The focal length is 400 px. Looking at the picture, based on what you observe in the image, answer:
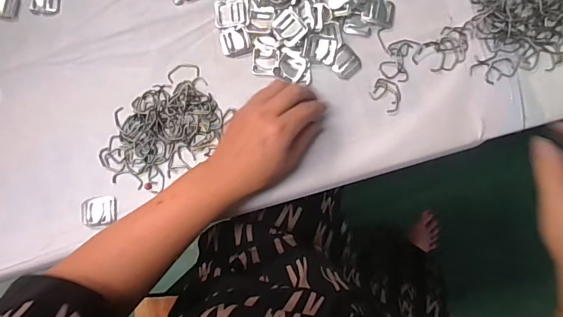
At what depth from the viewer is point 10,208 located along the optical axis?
0.47 m

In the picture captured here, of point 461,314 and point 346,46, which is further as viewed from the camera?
point 461,314

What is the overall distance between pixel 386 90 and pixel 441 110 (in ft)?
0.21

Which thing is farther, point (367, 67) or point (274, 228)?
point (274, 228)

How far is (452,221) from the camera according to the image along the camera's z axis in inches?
46.90

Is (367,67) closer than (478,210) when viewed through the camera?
Yes

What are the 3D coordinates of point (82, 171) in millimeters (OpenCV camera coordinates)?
(-229, 15, 462)

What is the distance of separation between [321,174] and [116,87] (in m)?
0.26

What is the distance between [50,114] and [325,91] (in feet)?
1.06

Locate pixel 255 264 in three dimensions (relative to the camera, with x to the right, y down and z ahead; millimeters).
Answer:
(-30, 120, 455)

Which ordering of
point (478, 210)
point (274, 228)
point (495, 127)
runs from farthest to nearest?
point (478, 210), point (274, 228), point (495, 127)

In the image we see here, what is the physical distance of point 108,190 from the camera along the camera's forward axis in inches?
18.04

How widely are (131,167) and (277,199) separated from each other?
0.17 meters

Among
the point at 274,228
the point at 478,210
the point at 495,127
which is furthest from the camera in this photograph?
the point at 478,210

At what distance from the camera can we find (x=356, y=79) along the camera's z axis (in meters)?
0.45

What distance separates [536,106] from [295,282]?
31.9 cm

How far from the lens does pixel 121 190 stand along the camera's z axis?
0.46 metres

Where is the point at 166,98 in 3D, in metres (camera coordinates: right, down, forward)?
(-0.132, -0.069, 0.461)

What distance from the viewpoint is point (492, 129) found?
432 mm

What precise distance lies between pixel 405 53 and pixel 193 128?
25.1 cm

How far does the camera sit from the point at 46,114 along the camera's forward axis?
1.547 feet

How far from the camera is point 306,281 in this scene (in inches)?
16.55

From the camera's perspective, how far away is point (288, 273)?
1.431 ft
